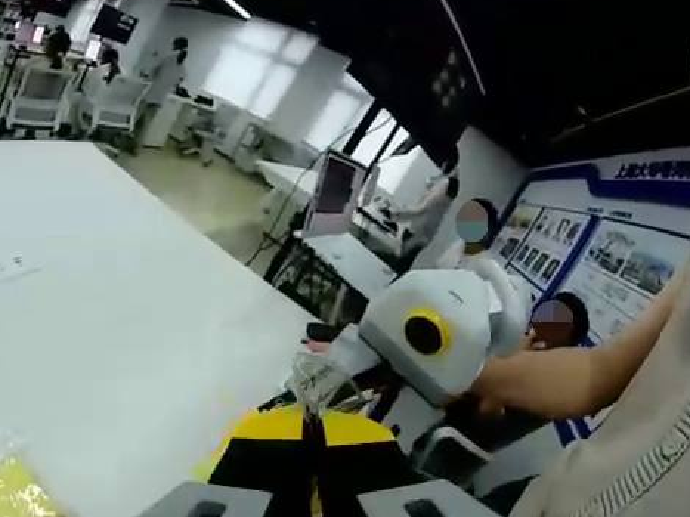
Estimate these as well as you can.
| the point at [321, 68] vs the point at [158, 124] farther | point at [321, 68] |
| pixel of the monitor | [343, 188] |
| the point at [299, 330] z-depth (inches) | 25.2 |
